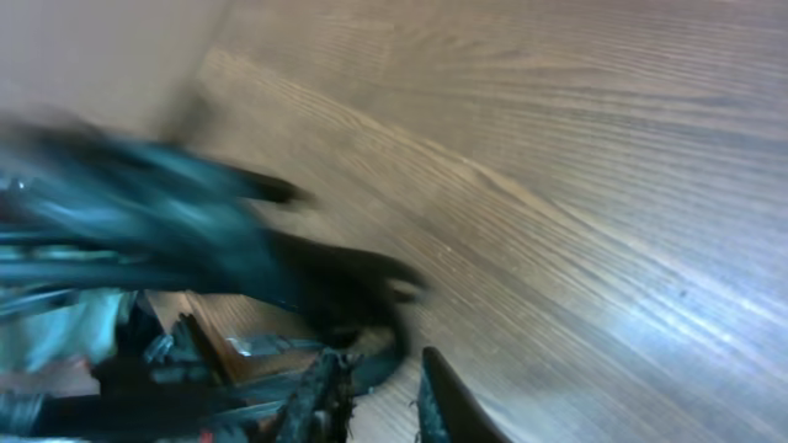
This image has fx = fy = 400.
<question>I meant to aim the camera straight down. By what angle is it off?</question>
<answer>approx. 37°</answer>
